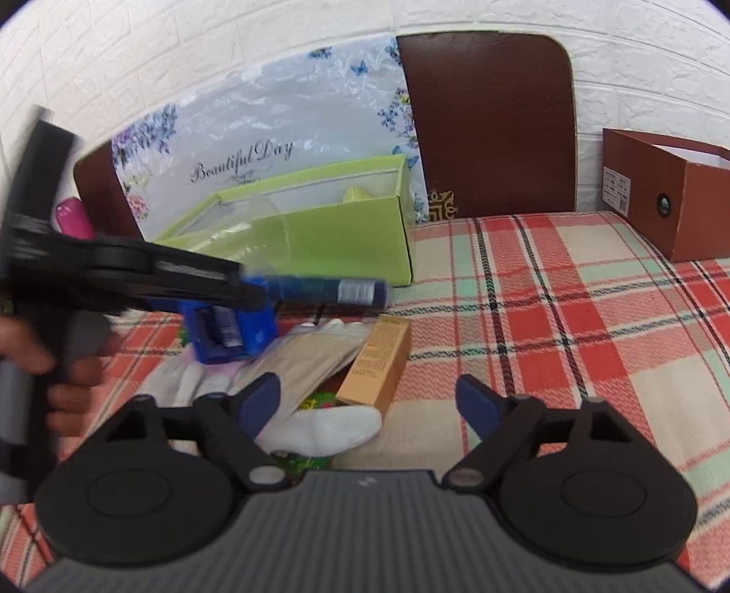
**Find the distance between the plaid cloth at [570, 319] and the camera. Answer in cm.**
roughly 23.6 centimetres

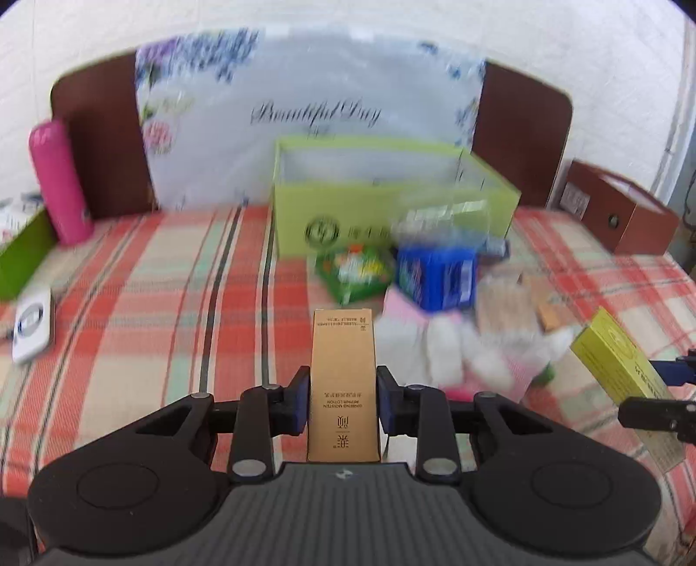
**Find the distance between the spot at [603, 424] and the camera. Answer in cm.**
roughly 21.2 centimetres

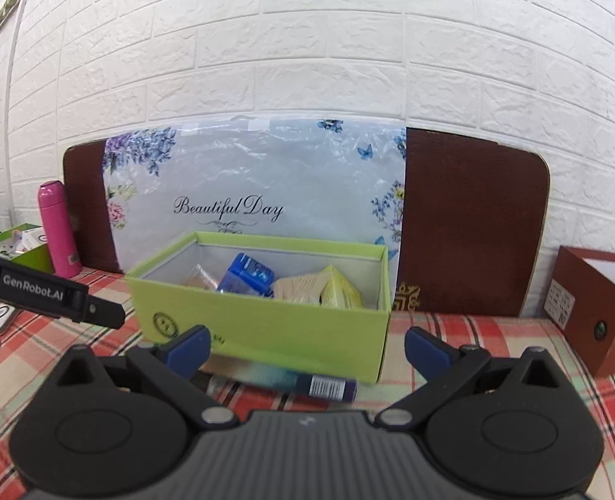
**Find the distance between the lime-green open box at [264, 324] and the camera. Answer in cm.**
roughly 26.5 centimetres

